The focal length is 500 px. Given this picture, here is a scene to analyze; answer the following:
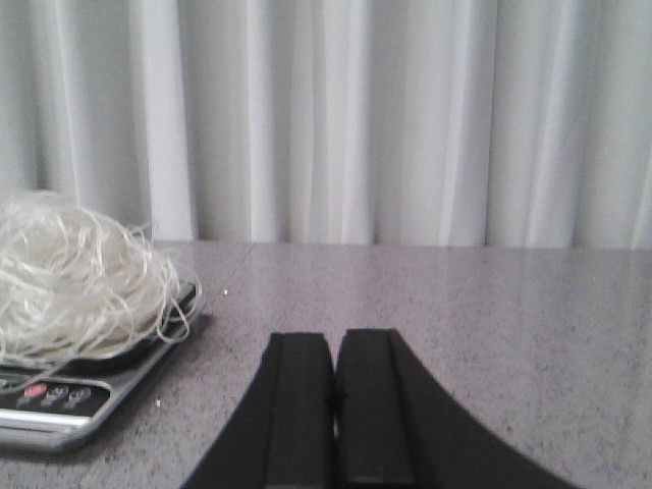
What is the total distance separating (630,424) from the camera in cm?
32.3

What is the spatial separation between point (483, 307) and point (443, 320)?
5.9 cm

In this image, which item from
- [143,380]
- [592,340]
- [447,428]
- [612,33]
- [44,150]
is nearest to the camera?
[447,428]

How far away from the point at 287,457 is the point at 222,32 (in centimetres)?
71.5

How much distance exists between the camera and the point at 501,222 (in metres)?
0.734

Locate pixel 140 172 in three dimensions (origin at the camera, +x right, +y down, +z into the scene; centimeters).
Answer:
(-28.0, -9.2, 77.2)

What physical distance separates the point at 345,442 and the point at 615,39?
2.460ft

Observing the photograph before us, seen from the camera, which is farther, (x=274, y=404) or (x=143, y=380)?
(x=143, y=380)

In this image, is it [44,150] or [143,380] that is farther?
[44,150]

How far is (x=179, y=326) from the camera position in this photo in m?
0.400

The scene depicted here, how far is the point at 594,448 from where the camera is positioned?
30.0 cm

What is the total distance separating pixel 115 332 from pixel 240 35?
18.86 inches

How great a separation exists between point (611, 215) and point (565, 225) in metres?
0.066

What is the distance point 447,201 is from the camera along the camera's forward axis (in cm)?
72.2

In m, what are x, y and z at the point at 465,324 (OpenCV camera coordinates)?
(0.132, 0.085, 0.468)

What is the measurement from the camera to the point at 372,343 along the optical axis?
0.332 feet

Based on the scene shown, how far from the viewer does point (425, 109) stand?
70.3 centimetres

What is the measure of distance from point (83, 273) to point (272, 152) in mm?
412

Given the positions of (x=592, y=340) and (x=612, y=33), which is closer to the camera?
(x=592, y=340)

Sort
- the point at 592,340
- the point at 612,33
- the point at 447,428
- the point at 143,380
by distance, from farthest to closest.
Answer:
the point at 612,33 → the point at 592,340 → the point at 143,380 → the point at 447,428

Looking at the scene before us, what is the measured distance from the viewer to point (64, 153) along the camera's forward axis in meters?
0.756

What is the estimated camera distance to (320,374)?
0.089m

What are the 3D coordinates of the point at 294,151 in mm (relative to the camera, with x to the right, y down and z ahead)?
(-41, -120, 738)
